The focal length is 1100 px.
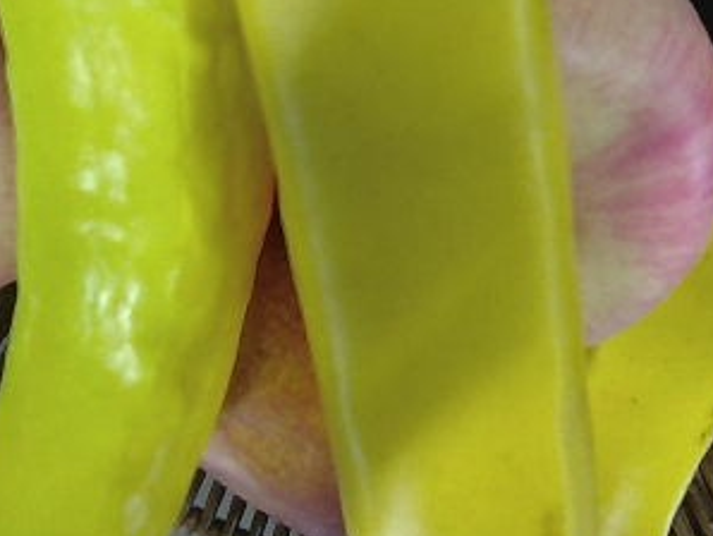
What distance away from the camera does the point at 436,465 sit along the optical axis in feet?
0.483

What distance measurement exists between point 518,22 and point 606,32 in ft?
0.176

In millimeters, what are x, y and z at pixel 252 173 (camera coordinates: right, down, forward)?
(-16, -14, 165)

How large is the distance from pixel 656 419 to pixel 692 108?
87 millimetres

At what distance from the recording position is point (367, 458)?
0.150 meters

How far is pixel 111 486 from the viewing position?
185 mm

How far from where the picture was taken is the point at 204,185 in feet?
0.531

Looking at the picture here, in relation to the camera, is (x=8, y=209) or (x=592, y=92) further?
(x=8, y=209)

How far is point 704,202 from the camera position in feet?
0.579

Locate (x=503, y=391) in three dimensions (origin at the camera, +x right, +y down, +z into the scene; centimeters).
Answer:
(1.8, 1.5, 14.0)

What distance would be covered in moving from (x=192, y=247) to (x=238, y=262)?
0.034ft

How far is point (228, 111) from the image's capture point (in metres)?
0.153

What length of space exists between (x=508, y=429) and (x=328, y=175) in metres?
0.042

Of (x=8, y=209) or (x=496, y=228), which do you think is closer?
(x=496, y=228)

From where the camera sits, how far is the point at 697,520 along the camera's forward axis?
0.272 metres

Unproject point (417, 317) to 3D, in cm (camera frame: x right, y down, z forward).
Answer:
(0.7, 0.6, 13.5)

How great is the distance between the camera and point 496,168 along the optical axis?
0.124 m

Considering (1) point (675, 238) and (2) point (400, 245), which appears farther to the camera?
(1) point (675, 238)

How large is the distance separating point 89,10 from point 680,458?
0.528 feet

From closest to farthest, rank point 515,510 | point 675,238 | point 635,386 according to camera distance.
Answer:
point 515,510
point 675,238
point 635,386

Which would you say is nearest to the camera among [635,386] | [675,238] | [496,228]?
[496,228]

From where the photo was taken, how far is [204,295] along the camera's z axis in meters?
0.176

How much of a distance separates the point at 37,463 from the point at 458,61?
105mm
